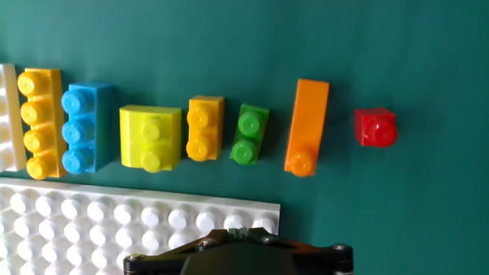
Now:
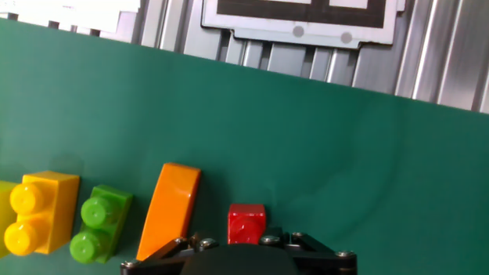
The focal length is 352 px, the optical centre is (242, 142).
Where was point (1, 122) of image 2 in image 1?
[153, 58]
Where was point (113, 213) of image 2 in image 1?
[262, 124]
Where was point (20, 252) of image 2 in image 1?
[200, 158]
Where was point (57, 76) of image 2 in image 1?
[195, 11]
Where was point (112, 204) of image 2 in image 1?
[261, 117]
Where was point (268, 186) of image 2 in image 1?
[389, 90]
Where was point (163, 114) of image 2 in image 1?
[291, 36]
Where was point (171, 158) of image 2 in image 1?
[300, 74]
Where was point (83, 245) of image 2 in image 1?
[243, 150]
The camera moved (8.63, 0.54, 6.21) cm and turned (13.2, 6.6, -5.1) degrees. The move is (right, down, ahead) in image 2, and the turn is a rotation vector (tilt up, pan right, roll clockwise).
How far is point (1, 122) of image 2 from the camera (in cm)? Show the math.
Same point in image 1: (153, 58)
Lens distortion: small
Without the rotation = (153, 58) rotated by (-13.2, -6.6, 5.1) degrees = (116, 130)
Shift in x = 116 − 1 = 115 px
Pixels from centre = 116 − 242 = -126 px
Depth = (focal length × move right − pixels from centre × move ahead) ÷ shift = (352 × 8.63 − (-126) × 6.21) ÷ 115 = (3037.76 − (-782.46)) ÷ 115 = 3820.22 ÷ 115 = 33.2 cm
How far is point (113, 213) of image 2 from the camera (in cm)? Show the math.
Same point in image 1: (262, 124)
Lens distortion: small
Without the rotation = (262, 124) rotated by (-13.2, -6.6, 5.1) degrees = (219, 206)
Shift in x = 219 − 113 = 106 px
Pixels from centre = 219 − 242 = -23 px
Depth = (focal length × move right − pixels from centre × move ahead) ÷ shift = (352 × 8.63 − (-23) × 6.21) ÷ 106 = (3037.76 − (-142.83)) ÷ 106 = 3180.59 ÷ 106 = 30.0 cm
